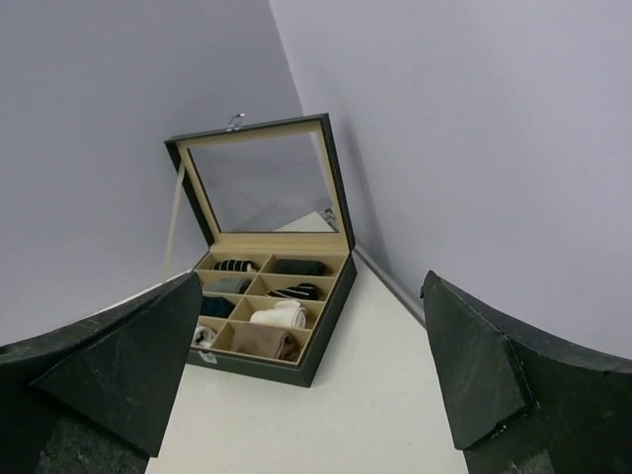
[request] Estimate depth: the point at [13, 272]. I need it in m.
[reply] 0.759 metres
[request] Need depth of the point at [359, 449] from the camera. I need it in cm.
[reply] 46.9 centimetres
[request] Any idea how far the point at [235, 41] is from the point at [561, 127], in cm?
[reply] 64.0 centimetres
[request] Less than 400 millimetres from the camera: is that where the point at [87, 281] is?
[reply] nope
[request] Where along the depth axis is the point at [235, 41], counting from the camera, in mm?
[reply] 730 millimetres
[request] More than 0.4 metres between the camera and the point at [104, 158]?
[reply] yep
